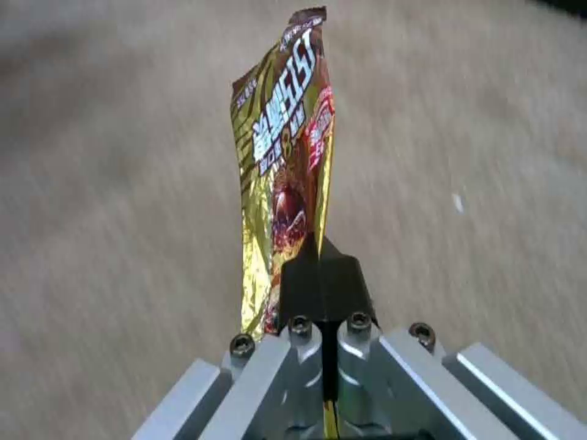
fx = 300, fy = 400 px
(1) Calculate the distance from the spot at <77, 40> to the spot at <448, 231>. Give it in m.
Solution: 0.600 meters
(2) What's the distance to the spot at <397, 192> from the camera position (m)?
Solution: 0.349 meters
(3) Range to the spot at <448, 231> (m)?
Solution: 0.323 meters
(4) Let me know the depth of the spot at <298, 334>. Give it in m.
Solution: 0.086 meters
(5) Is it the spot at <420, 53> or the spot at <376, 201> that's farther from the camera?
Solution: the spot at <420, 53>
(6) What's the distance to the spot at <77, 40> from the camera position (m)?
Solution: 0.496 meters
